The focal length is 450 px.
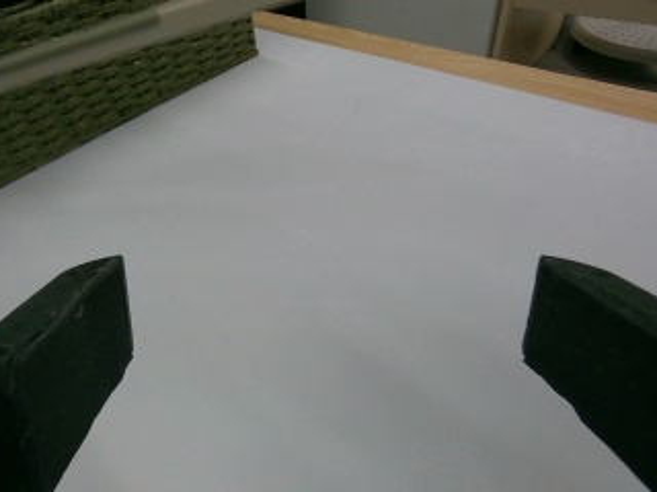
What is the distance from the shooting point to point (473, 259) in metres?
0.286

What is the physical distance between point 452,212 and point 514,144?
99 millimetres

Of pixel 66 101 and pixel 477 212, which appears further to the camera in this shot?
pixel 66 101

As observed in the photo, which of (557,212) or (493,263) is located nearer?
(493,263)

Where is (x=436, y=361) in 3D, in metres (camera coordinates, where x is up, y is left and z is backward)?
(-0.060, -0.055, -0.237)

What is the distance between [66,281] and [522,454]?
0.202m

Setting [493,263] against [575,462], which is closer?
[575,462]

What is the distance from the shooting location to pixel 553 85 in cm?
47.0

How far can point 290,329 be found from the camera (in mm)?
255

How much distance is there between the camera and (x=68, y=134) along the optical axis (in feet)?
1.290

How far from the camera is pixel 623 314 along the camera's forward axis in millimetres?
77

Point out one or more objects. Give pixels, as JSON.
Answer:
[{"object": "blurred hanger bar", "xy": [46, 56]}]

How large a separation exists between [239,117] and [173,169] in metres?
0.092

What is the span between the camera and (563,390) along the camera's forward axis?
91mm

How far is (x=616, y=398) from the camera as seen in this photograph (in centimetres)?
7.9

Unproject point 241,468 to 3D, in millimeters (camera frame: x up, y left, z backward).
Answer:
(-103, 40, -202)

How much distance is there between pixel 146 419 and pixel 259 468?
6.5 cm

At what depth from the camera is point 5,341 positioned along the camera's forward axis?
60 mm
